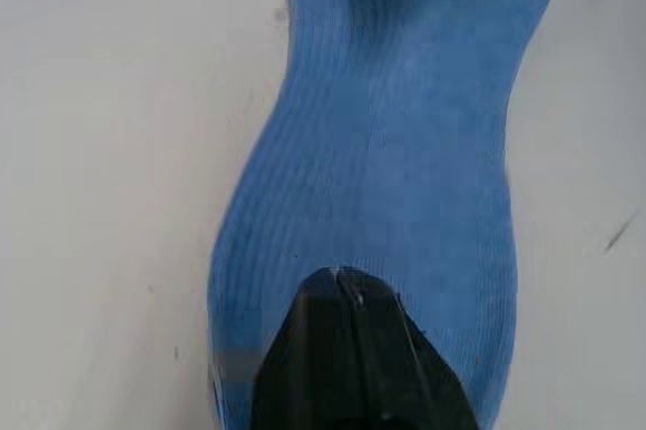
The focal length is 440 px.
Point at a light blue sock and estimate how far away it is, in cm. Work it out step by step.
Location: (375, 172)
Edges: (233, 198), (512, 228)
Size in the image = √((512 − 233)² + (228 − 198)²) = 281 px
Physical size ≈ 8.5 cm
Distance = focal length × physical size / size in the image = 440 × 8.5 / 281 = 13.3 cm
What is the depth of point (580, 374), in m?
0.112
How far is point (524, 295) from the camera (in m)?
0.123
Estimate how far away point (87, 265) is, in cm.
13.5
